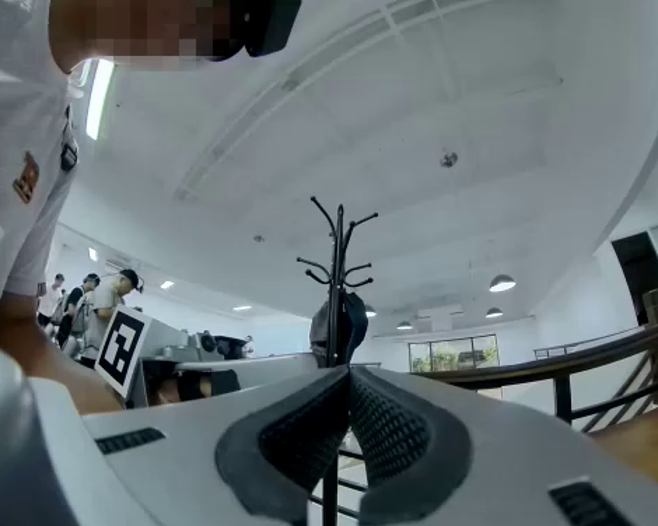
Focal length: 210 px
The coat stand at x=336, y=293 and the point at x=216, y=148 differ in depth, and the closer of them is the coat stand at x=336, y=293.
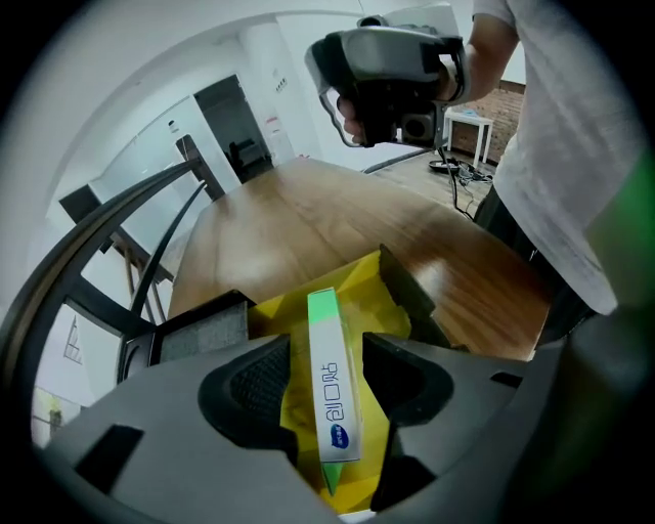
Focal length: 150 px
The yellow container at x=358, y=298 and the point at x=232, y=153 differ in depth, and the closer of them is the yellow container at x=358, y=298.
